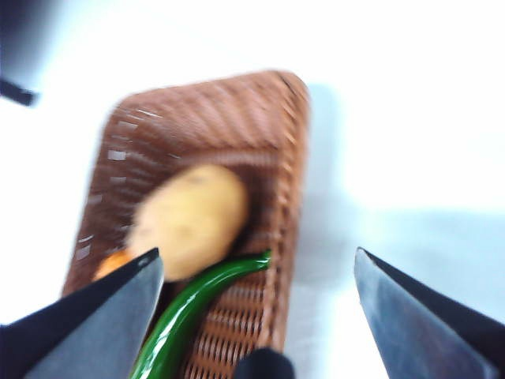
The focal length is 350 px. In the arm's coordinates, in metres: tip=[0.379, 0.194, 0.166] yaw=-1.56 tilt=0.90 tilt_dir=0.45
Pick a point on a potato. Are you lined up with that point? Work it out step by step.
Potato: at (190, 216)
Spot straight below the gripper: (350, 299)
Gap right in the picture ≈ -0.084 m
Gap up in the picture ≈ 0.049 m
Picture right, in the arm's axes = (cos(yaw), sin(yaw)) = (cos(-1.56), sin(-1.56)) = (0.011, -1.000)
Picture up, in the arm's axes = (-sin(yaw), cos(yaw)) = (1.000, 0.011)
Move = gap right · picture right + gap up · picture up = -0.084 · (0.011, -1.000) + 0.049 · (1.000, 0.011) = (0.048, 0.085) m
New position = tip + move = (0.379, 0.194) + (0.048, 0.085) = (0.427, 0.279) m
Distance to move = √(0.048² + 0.085²) = 0.098 m
Lined up (within 0.02 m)? 0.098 ≥ 0.02, so no
